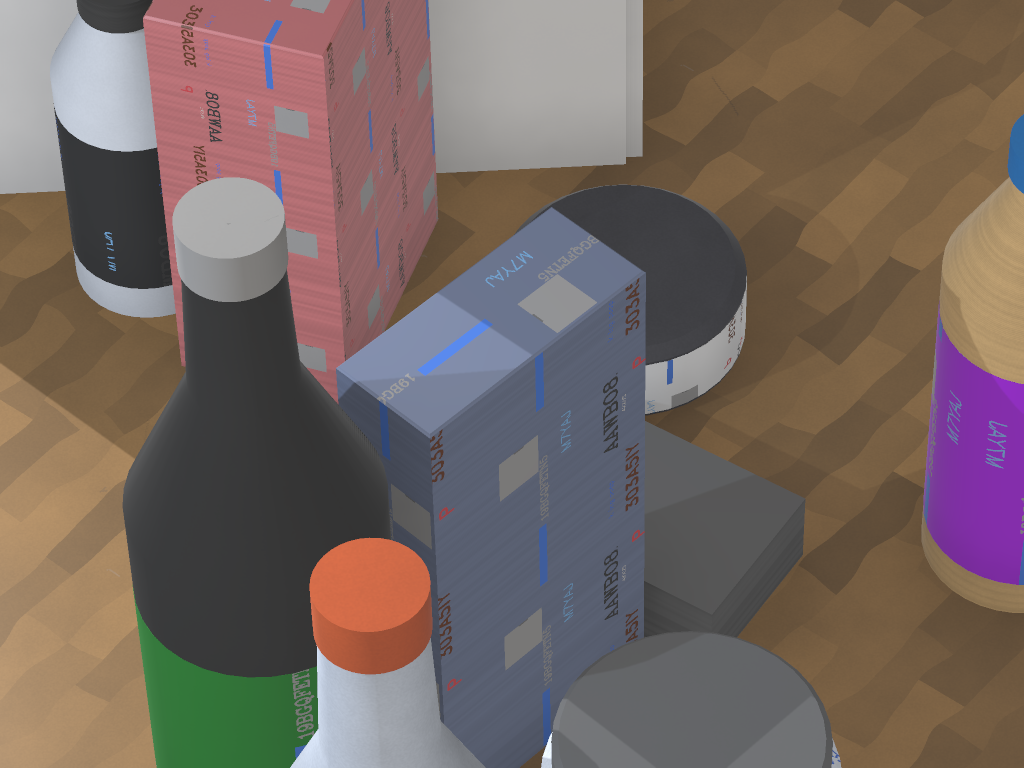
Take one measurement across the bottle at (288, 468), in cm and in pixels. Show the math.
Physical span ≈ 7.3 cm
Opposite edges: (124, 489), (378, 457)
Apparent span = √((378 − 124)² + (489 − 457)²) = 256 px
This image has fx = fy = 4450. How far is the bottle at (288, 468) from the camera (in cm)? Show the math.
Distance from the camera = focal length × physical span / apparent span = 4450 × 7.3 / 256 = 126.9 cm
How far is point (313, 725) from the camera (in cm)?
129.6
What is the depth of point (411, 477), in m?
1.30
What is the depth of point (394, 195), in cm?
153.4
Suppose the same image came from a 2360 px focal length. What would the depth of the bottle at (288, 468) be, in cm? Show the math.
Distance from the camera = focal length × physical span / apparent span = 2360 × 7.3 / 256 = 67.3 cm
